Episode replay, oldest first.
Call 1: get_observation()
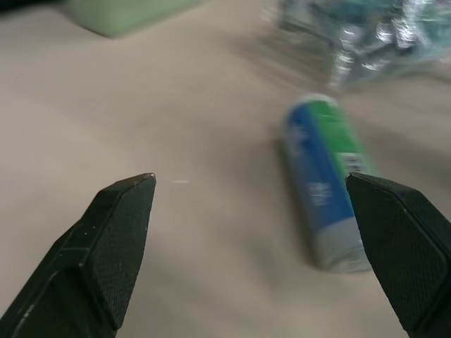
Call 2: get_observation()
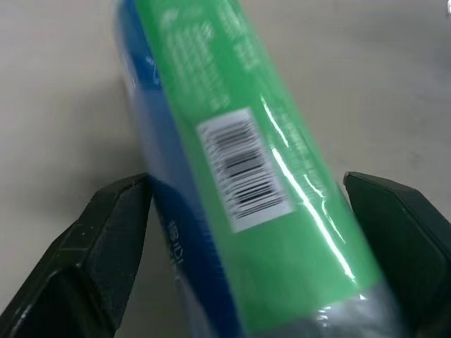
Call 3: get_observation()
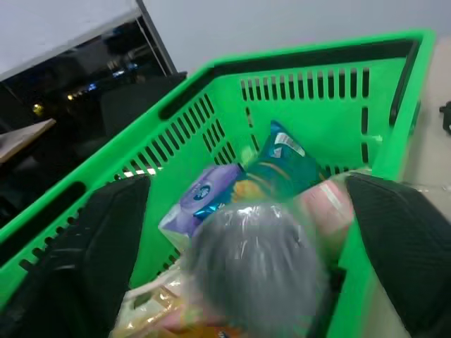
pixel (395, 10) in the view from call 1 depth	13.0 in
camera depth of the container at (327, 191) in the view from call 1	7.2 in
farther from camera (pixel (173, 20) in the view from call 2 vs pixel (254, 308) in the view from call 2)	Pixel (173, 20) in the view from call 2
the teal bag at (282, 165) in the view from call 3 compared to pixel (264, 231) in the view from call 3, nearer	Pixel (264, 231) in the view from call 3
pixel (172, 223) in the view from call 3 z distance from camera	11.2 in
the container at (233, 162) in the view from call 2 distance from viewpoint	2.7 in
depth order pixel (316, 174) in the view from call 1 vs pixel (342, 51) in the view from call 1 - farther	Pixel (342, 51) in the view from call 1
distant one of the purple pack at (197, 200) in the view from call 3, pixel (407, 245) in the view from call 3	The purple pack at (197, 200) in the view from call 3
